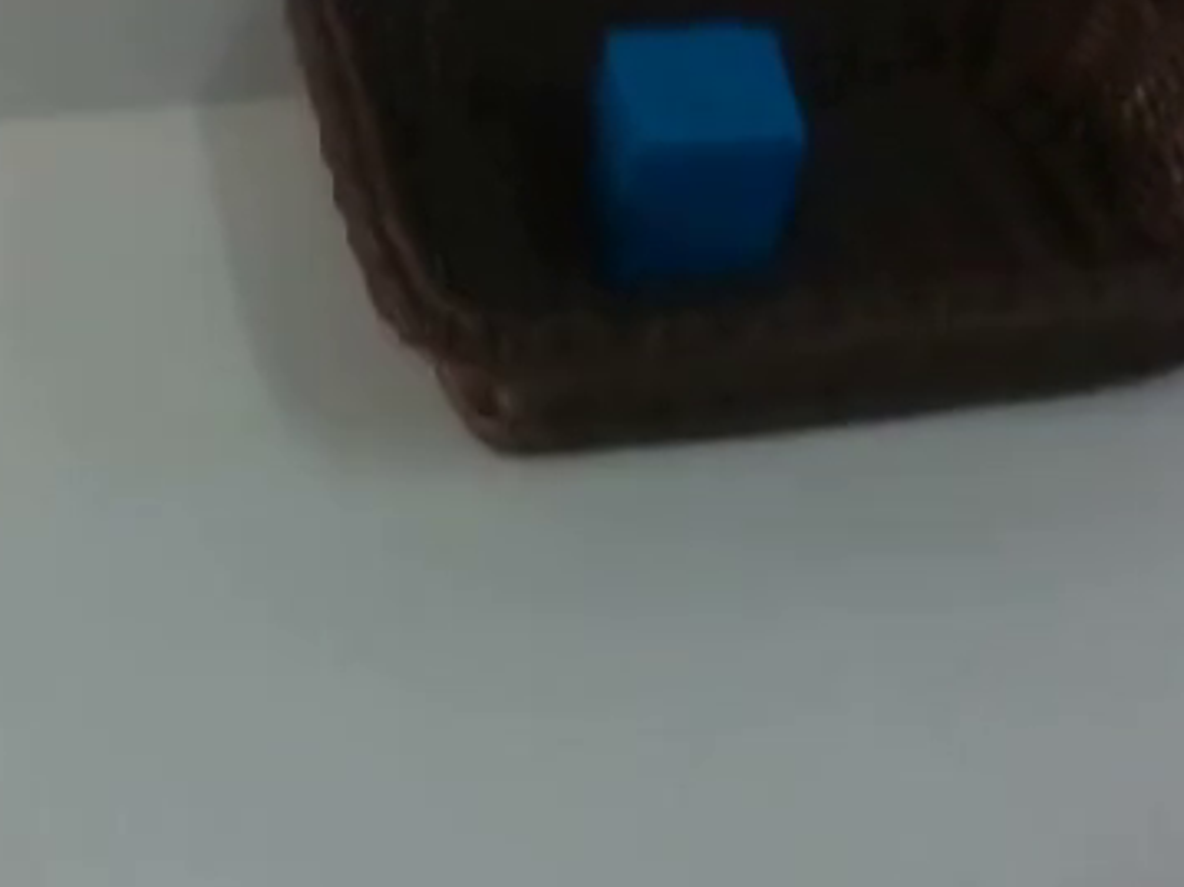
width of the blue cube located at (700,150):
2 in
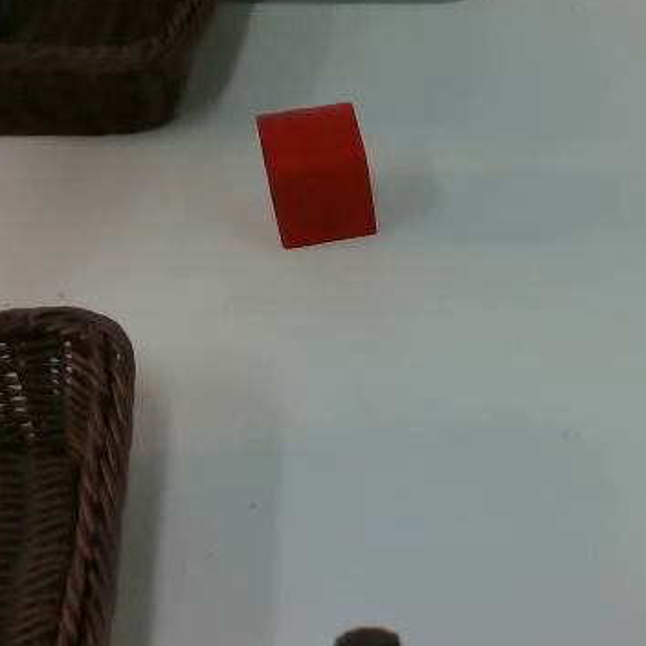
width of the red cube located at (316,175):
2 in
